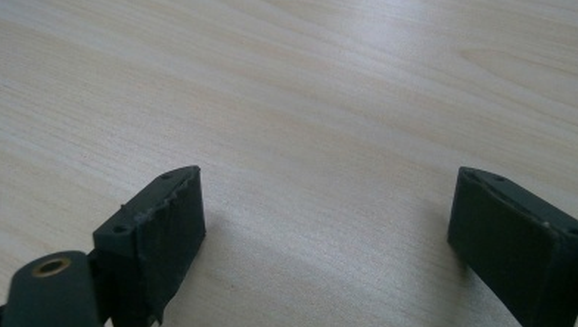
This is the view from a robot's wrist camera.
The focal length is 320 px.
From the camera, how far is point [233, 31]?
[1] 14.9 centimetres
[2] 22.1 centimetres
[1]
What is the depth value of point [221, 224]?
[1] 81.6 centimetres
[2] 10.6 centimetres
[3] 41.4 centimetres
[4] 21.0 centimetres
[2]
What's the distance to point [164, 69] from the camera position?
[1] 47.5 centimetres
[2] 13.9 centimetres
[3] 31.5 centimetres
[4] 20.9 centimetres
[2]
